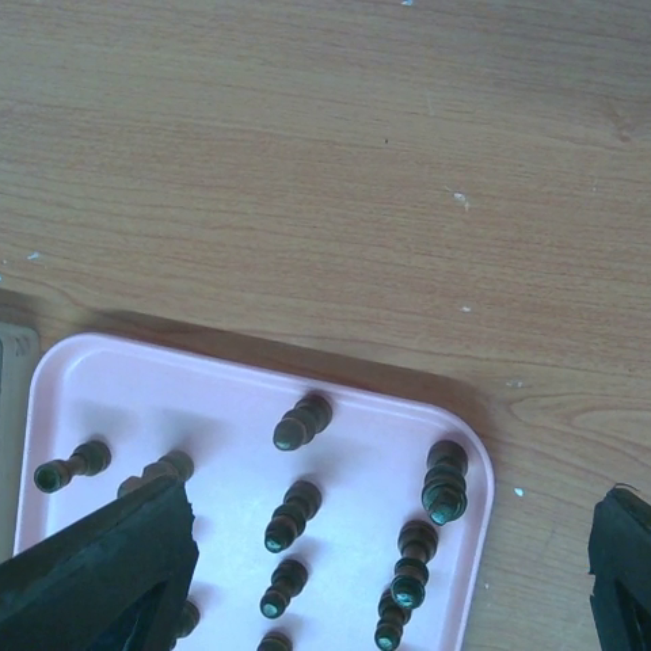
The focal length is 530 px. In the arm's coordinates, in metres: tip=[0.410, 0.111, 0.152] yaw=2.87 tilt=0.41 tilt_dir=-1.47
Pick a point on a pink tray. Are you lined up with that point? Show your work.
Pink tray: at (152, 400)
Going straight down, the gripper lands at: (447, 380)
Offset right in the picture ≈ -0.140 m
Offset up in the picture ≈ -0.015 m
Picture right, in the arm's axes = (cos(yaw), sin(yaw)) = (cos(2.87), sin(2.87)) = (-0.963, 0.268)
Picture up, in the arm's axes = (-sin(yaw), cos(yaw)) = (-0.268, -0.963)
Move = offset right × picture right + offset up × picture up = -0.140 × (-0.963, 0.268) + (-0.015) × (-0.268, -0.963) = (0.139, -0.023) m
New position = tip + move = (0.410, 0.111) + (0.139, -0.023) = (0.549, 0.088) m
Distance to move = √(0.139² + (-0.023)²) = 0.141 m
Lined up (within 0.02 m)? 0.141 ≥ 0.02, so no
